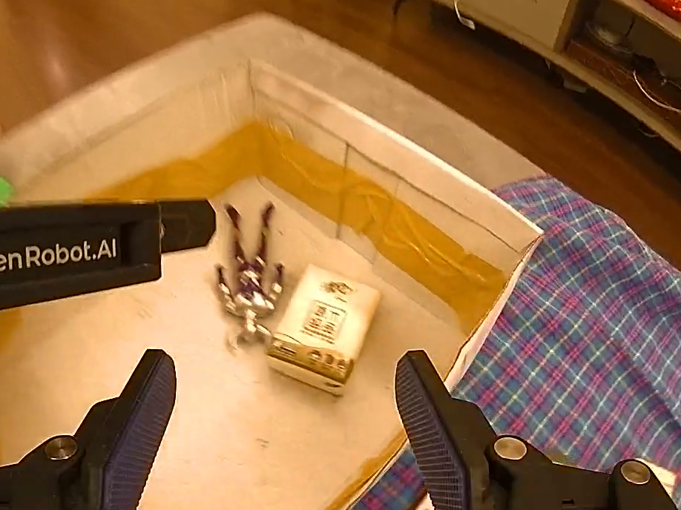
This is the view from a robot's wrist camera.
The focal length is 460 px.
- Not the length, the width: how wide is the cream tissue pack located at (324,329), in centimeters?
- 5.4 centimeters
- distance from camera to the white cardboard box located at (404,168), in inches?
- 10.0 inches
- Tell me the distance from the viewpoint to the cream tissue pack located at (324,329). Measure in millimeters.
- 282 millimeters
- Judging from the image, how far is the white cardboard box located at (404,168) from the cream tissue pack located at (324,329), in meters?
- 0.110 meters
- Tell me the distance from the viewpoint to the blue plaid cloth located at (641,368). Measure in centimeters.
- 27.3 centimeters
